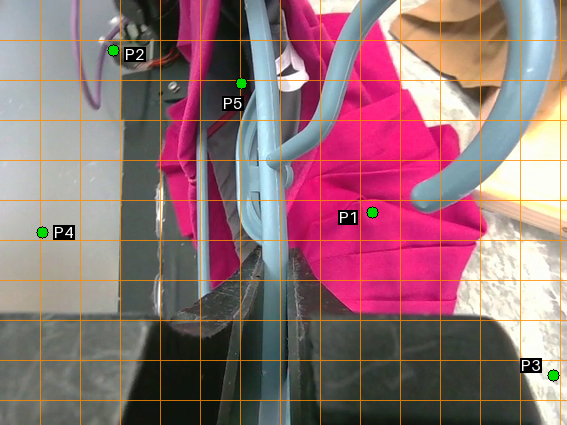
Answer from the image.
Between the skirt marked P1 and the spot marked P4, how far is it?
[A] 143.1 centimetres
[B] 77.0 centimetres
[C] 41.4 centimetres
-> C
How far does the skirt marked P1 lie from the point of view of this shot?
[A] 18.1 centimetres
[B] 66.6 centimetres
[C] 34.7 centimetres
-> C
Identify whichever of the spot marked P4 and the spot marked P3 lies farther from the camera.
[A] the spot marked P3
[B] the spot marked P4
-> B
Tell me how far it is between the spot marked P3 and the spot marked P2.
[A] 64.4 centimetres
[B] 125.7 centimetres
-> A
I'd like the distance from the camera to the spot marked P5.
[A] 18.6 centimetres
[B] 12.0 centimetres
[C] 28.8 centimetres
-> A
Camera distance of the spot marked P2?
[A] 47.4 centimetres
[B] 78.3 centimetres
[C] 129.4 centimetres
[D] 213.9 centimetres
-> A
